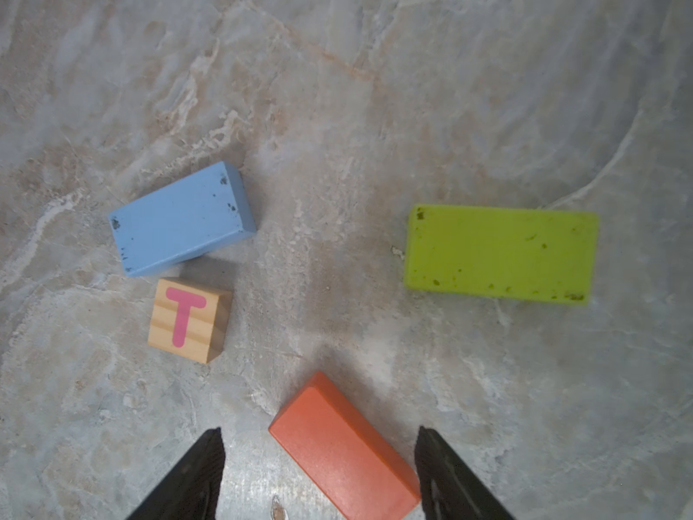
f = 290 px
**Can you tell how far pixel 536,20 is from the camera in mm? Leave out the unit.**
125

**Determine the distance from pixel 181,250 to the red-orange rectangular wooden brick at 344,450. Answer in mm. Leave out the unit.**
104

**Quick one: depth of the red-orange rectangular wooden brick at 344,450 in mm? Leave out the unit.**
114

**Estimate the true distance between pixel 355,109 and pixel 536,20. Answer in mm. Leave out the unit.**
72

